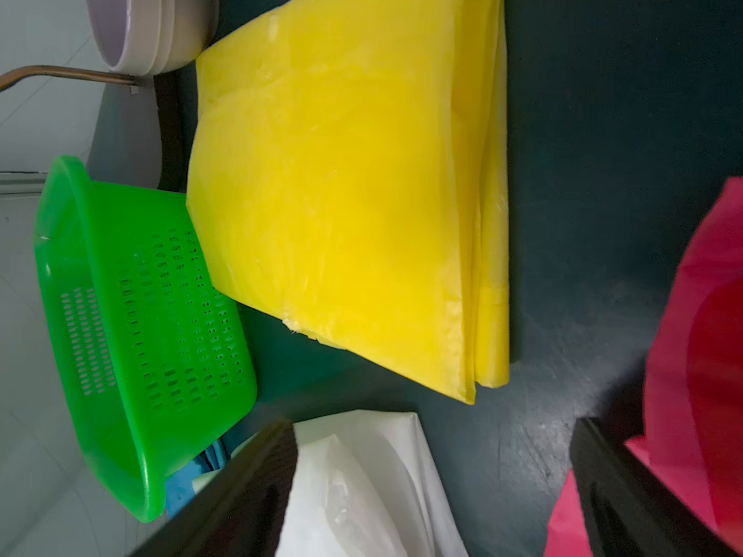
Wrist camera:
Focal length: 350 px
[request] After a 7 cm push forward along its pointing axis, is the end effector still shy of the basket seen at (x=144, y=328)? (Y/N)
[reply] Y
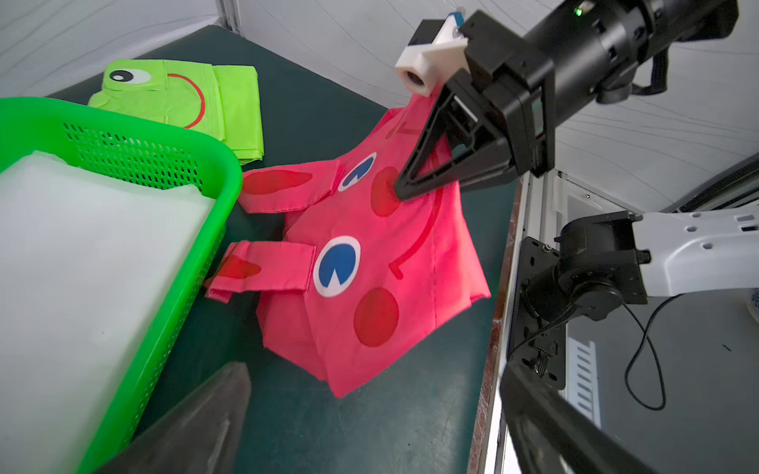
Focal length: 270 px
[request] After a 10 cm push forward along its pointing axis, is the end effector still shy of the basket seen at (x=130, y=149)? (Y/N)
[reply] Y
